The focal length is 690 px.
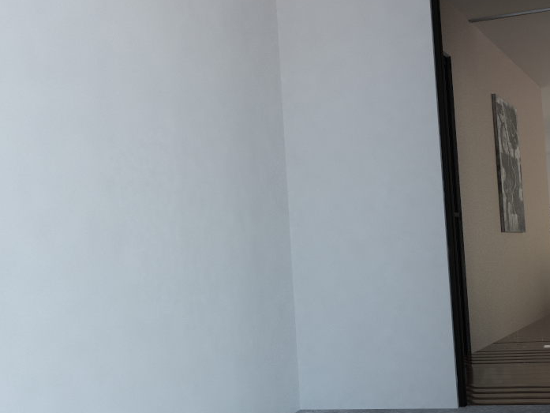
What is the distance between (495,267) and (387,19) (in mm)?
2762

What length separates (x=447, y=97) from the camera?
4778 millimetres

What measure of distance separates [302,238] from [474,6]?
2637 mm

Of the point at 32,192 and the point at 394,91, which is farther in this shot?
the point at 394,91

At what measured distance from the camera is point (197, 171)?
8.75 feet

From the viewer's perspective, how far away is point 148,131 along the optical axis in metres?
2.40

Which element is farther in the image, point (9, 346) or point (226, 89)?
point (226, 89)

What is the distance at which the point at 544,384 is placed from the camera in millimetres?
3373

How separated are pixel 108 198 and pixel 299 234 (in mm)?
1363

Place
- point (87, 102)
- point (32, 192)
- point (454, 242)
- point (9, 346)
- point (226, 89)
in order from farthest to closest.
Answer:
point (454, 242) > point (226, 89) > point (87, 102) > point (32, 192) > point (9, 346)

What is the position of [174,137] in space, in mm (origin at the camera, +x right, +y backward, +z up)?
(-345, -2544, 240)

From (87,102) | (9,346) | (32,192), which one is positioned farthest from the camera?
(87,102)

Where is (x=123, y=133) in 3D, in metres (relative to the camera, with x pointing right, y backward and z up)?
(-0.46, -2.28, 0.22)

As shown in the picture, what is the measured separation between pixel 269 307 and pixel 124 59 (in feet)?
4.25

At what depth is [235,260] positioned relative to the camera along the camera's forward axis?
113 inches

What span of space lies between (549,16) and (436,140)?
2744 millimetres

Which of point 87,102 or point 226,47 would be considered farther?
point 226,47

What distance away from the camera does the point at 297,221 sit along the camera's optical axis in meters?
3.40

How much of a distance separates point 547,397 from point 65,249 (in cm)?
225

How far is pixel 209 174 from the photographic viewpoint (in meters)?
2.74

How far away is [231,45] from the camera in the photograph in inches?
119

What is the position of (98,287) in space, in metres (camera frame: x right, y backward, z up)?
(-0.50, -2.10, -0.23)

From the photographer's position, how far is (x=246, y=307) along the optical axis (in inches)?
115
